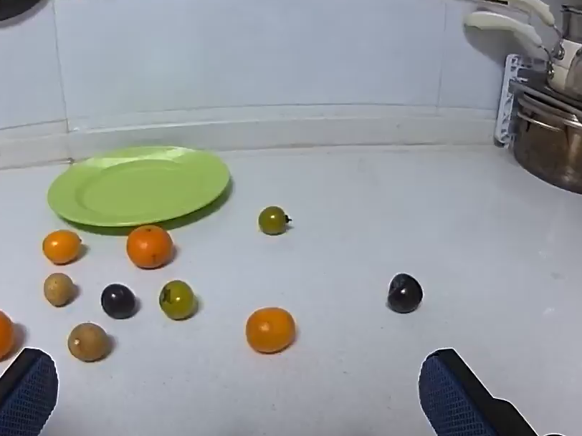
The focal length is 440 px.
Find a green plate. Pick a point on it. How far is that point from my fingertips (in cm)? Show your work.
Where the fingertips would meet: pixel (241, 340), depth ≈ 12.9 cm
Green plate: pixel (122, 188), depth ≈ 52.9 cm
Ahead = object depth - fingertip depth = 52.9 - 12.9 = 40.0 cm
Right of the fingertips ≈ -14.2 cm
Down from the fingertips ≈ -7.4 cm
Total distance = √(ahead² + right² + down²) = √(40.0² + (-14.2)² + (-7.4)²) = 43.1 cm
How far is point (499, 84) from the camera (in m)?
0.643
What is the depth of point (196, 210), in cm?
48.4
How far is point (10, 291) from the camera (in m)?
0.361
